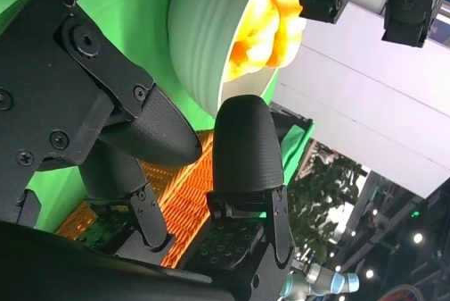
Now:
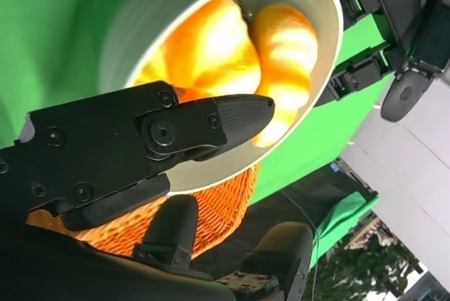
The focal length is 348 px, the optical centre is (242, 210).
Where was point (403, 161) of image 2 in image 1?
[319, 80]
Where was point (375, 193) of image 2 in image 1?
[310, 120]
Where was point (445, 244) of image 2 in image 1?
[379, 142]
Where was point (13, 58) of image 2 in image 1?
hidden
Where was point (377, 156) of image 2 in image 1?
[295, 84]
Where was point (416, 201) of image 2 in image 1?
[342, 113]
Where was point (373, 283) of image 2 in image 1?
[330, 200]
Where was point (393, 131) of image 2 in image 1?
[301, 56]
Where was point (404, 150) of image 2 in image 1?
[316, 70]
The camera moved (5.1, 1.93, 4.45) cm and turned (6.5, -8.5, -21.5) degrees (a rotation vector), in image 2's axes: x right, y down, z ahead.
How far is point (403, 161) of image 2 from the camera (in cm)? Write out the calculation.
Same point in image 1: (319, 80)
Lens distortion: small
Corrected for the turn = (319, 80) rotated by (-6.5, 8.5, 21.5) degrees = (408, 164)
Parallax in x = 408 − 403 = 5 px, too small to triangulate
Depth by eye ≈ 248.7 cm
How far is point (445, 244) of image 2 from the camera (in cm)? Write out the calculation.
Same point in image 1: (379, 142)
Lens distortion: small
Corrected for the turn = (379, 142) rotated by (-6.5, 8.5, 21.5) degrees = (450, 246)
Parallax in x = 450 − 445 = 5 px, too small to triangulate
Depth by eye ≈ 244.4 cm
